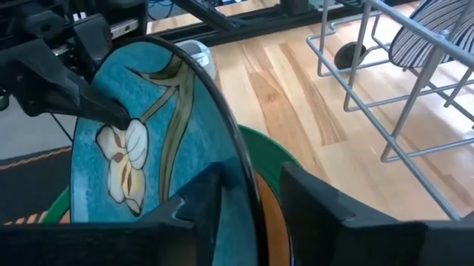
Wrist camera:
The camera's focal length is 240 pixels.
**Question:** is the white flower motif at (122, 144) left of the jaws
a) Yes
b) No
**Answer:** a

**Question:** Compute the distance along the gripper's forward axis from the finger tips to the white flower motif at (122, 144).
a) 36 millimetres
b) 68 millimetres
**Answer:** b

